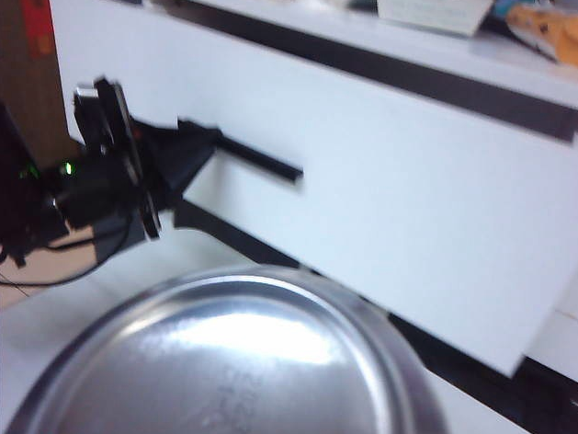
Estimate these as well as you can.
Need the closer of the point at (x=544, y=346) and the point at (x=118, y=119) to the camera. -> The point at (x=118, y=119).
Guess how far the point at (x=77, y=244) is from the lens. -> 35.1 centimetres.
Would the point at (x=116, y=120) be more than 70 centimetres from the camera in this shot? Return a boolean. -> False
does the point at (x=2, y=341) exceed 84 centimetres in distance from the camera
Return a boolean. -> False
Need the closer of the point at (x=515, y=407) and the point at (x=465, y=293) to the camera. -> The point at (x=465, y=293).
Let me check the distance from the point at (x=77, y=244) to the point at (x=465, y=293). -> 31.9 centimetres.
